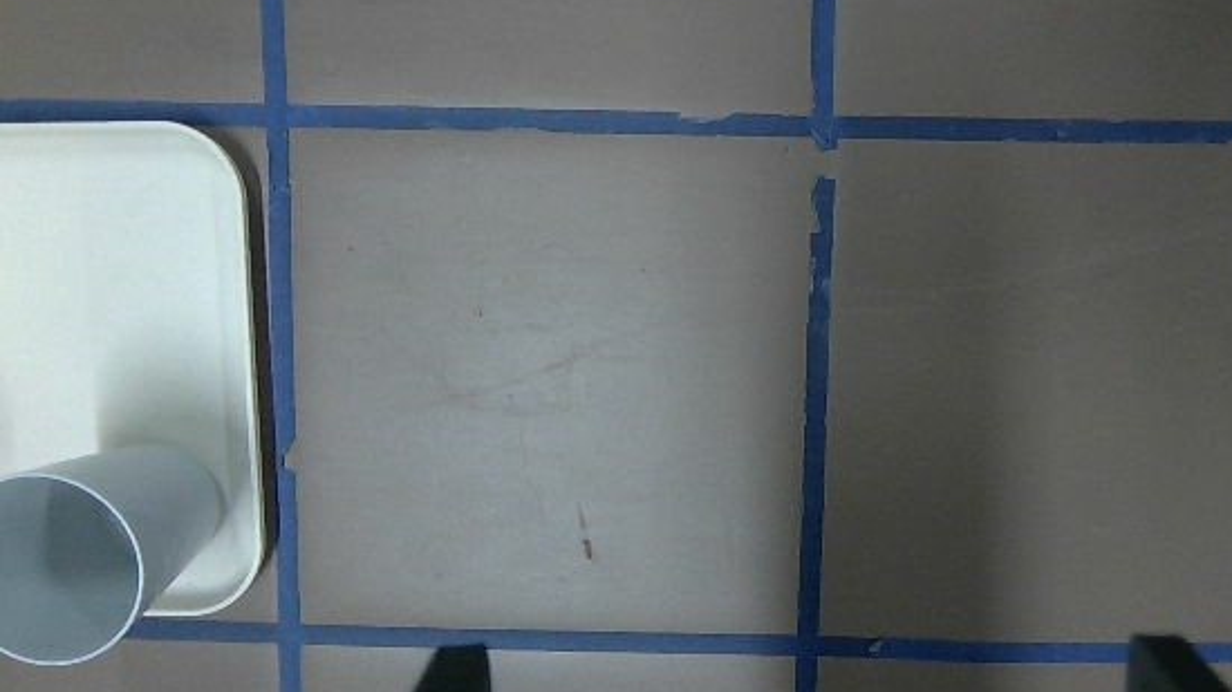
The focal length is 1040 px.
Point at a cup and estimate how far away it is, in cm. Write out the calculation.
Position in the image: (77, 572)
Opposite edges: (112, 451), (112, 643)
Size in pixels = 643 - 451 = 192 px
Real size ~ 7.8 cm
Distance = focal length * real size / size in pixels = 1040 * 7.8 / 192 = 42.2 cm
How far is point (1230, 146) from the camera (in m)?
0.456
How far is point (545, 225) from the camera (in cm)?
46.2
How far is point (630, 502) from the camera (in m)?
0.478
